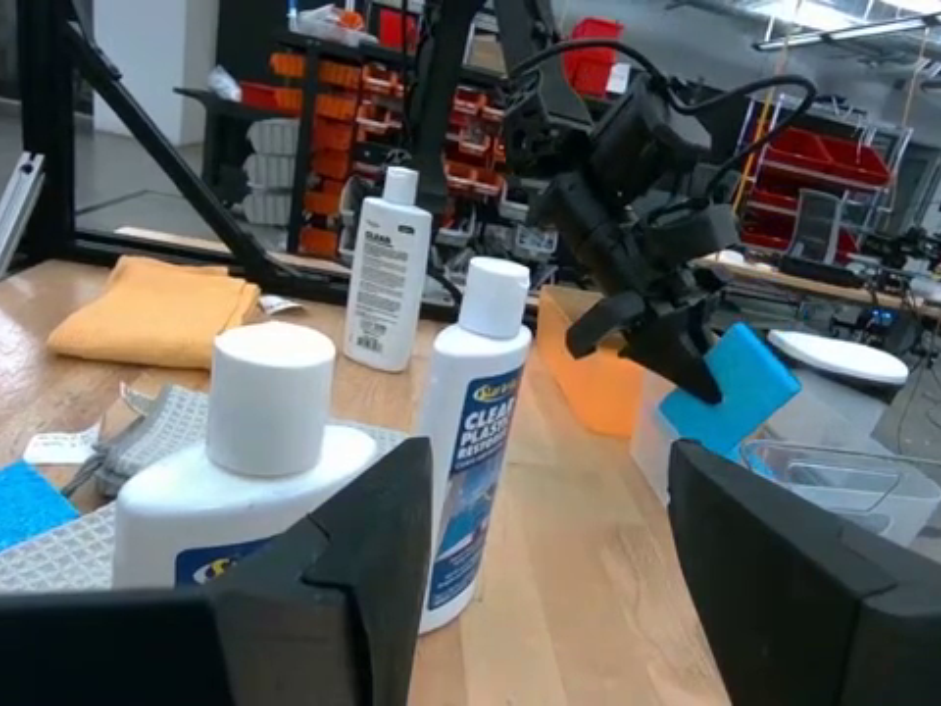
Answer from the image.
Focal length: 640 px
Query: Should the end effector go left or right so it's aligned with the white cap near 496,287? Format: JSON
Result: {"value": "left"}
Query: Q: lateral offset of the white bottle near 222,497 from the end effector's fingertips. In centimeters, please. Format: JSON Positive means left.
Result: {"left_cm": 7.0}
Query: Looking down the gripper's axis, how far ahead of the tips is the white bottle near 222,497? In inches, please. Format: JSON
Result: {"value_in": 0.8}
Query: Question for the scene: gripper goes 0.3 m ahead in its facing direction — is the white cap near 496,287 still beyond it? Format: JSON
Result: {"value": false}
